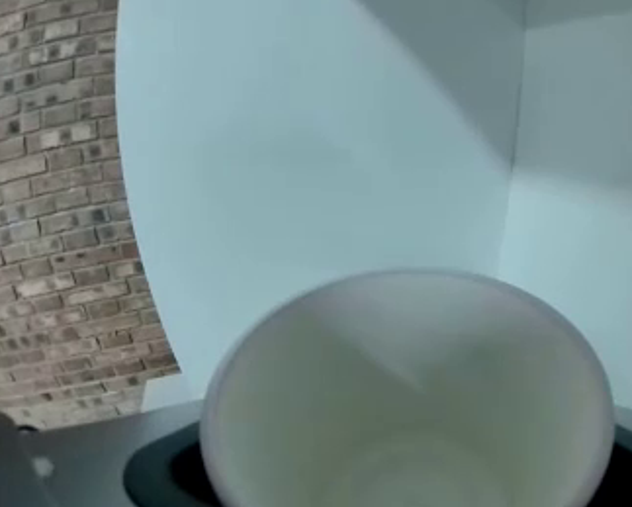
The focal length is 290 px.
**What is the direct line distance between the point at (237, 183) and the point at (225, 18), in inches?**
3.1

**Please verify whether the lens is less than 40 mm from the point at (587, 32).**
nope

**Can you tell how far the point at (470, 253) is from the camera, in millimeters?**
209

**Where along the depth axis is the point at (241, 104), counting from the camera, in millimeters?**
142

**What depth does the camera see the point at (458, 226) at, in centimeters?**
19.8

